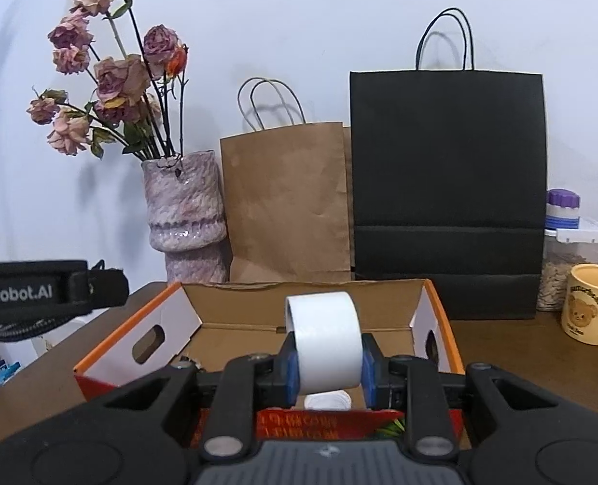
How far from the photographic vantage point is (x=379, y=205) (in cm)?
44.7

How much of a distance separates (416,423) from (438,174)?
1.316ft

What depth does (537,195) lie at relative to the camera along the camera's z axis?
375 millimetres

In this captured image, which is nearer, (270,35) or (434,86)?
(434,86)

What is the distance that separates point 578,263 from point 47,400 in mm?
712

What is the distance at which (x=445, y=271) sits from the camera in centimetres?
43.8

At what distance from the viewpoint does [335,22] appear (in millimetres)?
495

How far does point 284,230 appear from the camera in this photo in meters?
0.541

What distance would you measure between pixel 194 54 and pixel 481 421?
26.94 inches

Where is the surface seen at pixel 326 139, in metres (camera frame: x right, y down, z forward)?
(0.038, -0.149, 0.505)

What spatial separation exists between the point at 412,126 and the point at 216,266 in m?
0.381

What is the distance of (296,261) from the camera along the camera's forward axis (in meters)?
0.540

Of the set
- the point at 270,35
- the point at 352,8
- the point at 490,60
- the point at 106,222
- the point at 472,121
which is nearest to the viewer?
the point at 472,121

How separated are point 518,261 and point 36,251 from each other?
119.7 centimetres

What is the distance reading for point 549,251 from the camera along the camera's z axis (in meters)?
0.397

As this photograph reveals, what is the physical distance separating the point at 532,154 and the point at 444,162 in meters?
0.116

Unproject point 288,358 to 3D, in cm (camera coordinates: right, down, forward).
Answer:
(-0.4, 3.6, 10.8)

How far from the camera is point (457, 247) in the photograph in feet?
1.398

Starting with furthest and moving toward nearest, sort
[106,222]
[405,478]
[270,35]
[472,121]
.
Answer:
[106,222], [270,35], [472,121], [405,478]

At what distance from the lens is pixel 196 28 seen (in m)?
0.562

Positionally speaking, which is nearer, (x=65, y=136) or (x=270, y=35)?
(x=65, y=136)

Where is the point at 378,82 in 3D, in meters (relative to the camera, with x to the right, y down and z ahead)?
(0.096, -0.203, 0.413)

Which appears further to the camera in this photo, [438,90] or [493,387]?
[438,90]
